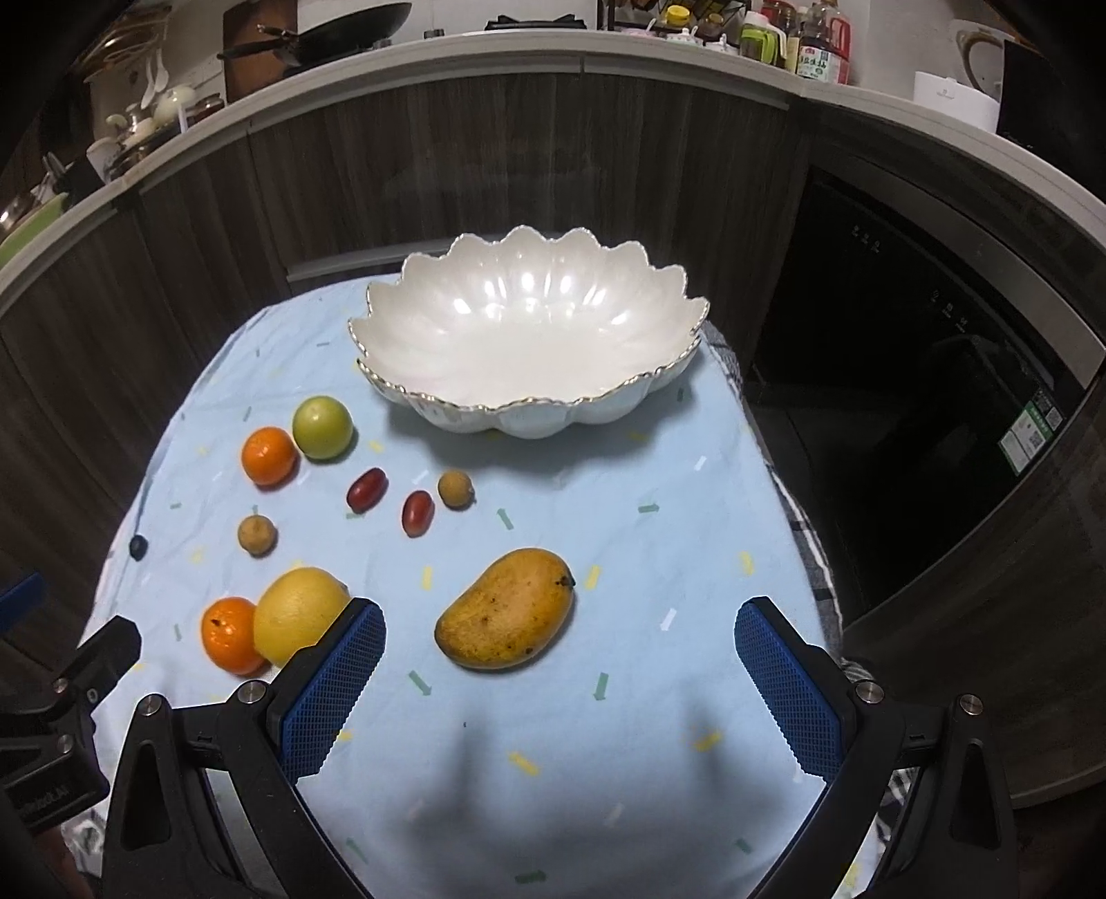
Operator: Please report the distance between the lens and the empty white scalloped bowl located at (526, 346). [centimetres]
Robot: Around 36.4 cm.
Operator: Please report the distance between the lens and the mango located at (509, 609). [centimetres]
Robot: Around 19.3 cm.
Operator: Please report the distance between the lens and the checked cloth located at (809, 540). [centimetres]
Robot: Around 25.4 cm.
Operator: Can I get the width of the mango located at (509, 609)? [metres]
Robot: Around 0.048 m.
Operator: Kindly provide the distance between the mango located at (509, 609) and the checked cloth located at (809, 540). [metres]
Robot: Around 0.205 m.
